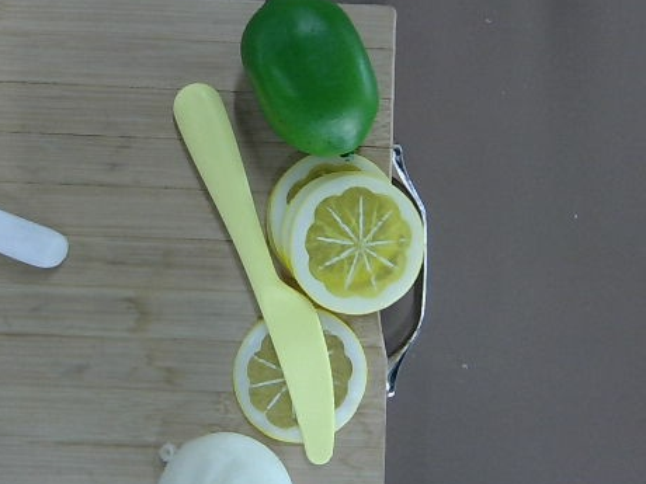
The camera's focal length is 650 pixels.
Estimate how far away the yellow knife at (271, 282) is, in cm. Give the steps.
True size ≈ 16.9 cm
Edge pixels: (193, 83), (334, 442)
Size in the image = √((334 − 193)² + (442 − 83)²) = 386 px
Depth = focal length × true size / size in the image = 650 × 16.9 / 386 = 28.5 cm
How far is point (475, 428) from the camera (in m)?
0.306
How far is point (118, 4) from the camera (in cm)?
29.4
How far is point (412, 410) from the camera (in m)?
0.305
